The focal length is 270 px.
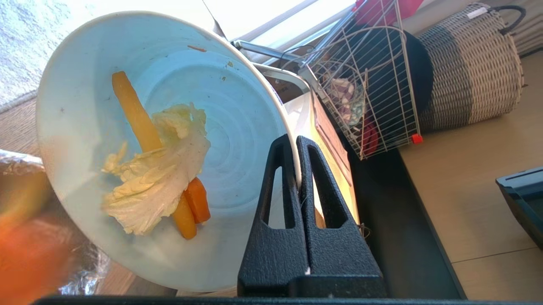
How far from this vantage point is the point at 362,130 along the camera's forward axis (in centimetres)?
103.8

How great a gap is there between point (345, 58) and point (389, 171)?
45.8cm

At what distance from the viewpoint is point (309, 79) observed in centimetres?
97.7

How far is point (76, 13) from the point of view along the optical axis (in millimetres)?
739

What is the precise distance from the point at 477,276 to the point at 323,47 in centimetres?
79.2

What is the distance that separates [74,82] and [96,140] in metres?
0.034

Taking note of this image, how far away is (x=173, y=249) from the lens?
0.523 ft

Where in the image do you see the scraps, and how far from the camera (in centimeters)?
(157, 169), 14.5 centimeters

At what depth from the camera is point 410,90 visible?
0.922 m

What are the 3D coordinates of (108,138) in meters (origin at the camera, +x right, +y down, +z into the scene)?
(-0.093, -0.009, 0.155)

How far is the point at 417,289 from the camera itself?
0.717 meters

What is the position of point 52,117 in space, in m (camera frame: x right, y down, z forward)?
(-0.105, -0.018, 0.129)

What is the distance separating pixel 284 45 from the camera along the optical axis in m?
1.290

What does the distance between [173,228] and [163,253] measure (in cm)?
1.7

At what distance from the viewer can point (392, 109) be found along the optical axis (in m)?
0.971

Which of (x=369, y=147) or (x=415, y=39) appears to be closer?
(x=415, y=39)

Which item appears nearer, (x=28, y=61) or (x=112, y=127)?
(x=112, y=127)

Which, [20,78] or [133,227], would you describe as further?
[20,78]
